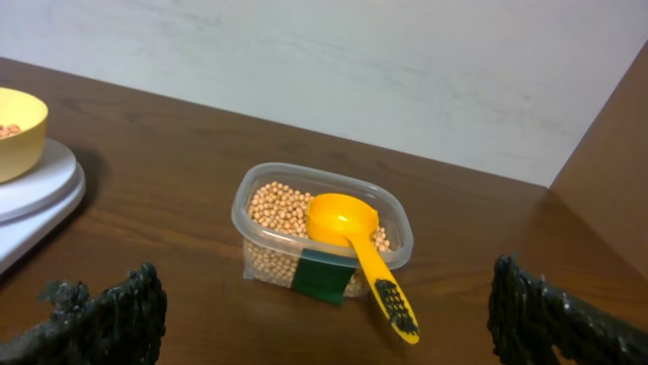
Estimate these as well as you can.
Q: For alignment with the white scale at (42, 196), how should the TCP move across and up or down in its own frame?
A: Left by 9.2 in, down by 2.1 in
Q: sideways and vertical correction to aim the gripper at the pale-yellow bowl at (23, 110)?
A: Left by 11.0 in, up by 0.2 in
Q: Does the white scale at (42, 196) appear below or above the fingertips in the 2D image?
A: Above
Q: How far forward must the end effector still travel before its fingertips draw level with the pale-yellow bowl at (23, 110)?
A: 9.1 in
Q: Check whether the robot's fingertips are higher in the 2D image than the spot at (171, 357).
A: Yes
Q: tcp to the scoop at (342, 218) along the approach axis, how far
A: 7.4 in
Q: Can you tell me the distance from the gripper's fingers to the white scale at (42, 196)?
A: 11.5 in
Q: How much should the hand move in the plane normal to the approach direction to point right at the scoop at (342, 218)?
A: Right by 0.7 in, down by 3.4 in
